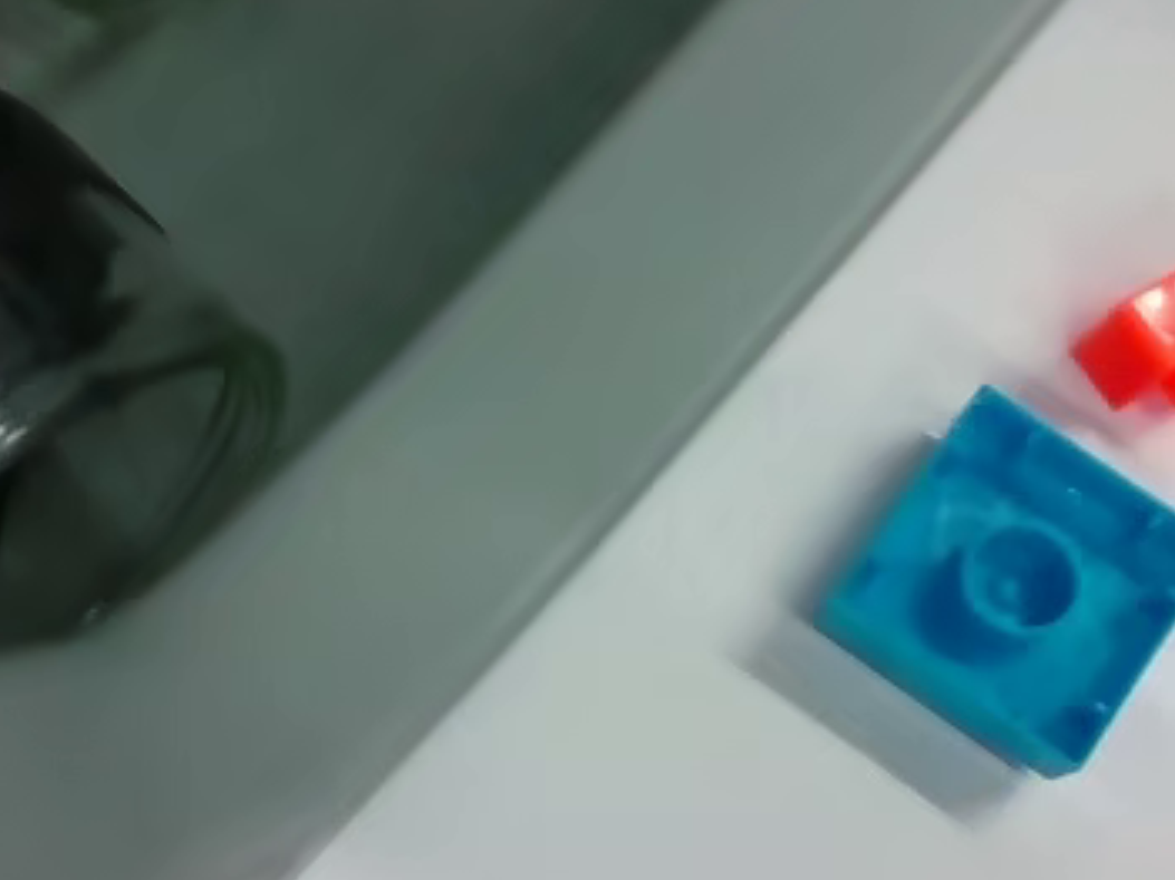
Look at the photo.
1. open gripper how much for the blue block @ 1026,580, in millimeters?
about 32 millimeters
